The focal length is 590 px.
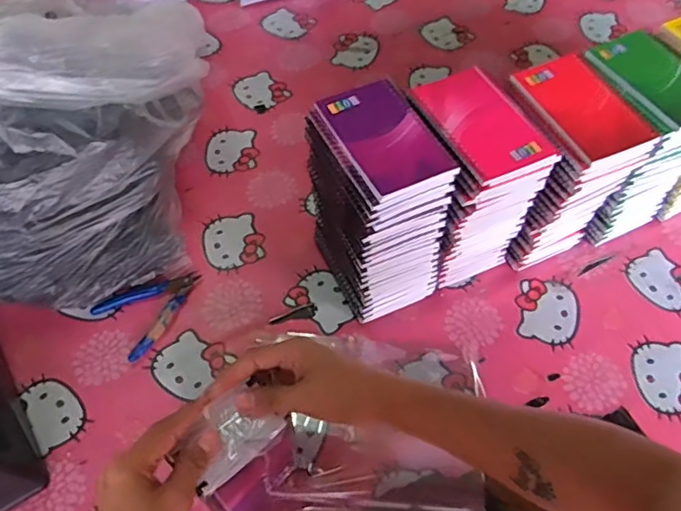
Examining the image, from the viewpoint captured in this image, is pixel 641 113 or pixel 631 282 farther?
pixel 631 282

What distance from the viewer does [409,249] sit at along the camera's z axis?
0.61 metres

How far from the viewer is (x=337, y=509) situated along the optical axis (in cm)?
57.7

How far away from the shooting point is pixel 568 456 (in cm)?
43.6

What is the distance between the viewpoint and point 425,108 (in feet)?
1.88

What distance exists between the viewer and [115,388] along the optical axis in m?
0.65

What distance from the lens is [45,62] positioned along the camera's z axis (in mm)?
564

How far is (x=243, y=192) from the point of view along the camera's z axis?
2.611 feet

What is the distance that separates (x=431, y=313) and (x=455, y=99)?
0.819 feet

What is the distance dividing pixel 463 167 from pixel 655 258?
36.5 cm

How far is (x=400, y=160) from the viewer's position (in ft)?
1.74

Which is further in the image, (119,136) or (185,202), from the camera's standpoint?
(185,202)

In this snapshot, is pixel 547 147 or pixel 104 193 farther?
pixel 104 193

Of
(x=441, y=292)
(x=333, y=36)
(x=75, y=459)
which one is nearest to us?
(x=75, y=459)

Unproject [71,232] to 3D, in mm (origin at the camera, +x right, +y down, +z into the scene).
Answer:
(-288, -24, 637)

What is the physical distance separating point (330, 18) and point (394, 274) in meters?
0.57

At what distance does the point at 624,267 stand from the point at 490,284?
17.5cm

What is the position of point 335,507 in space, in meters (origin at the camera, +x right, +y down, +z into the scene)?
(-0.005, 0.246, 0.579)

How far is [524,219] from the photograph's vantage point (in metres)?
0.65

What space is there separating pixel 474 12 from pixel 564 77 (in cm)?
47.6

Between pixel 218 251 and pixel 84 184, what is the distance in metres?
0.18

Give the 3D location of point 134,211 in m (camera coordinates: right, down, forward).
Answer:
(-0.238, -0.051, 0.687)

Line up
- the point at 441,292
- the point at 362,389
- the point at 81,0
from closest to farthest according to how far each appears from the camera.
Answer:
1. the point at 362,389
2. the point at 441,292
3. the point at 81,0
